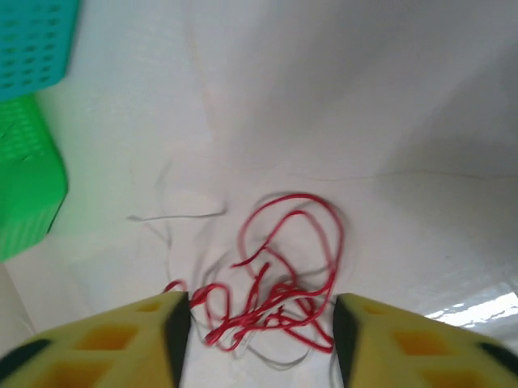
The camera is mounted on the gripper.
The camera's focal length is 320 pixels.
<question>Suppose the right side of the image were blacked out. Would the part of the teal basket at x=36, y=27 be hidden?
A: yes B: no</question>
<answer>B</answer>
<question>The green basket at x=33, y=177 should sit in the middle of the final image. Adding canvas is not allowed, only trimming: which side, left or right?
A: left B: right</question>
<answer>B</answer>
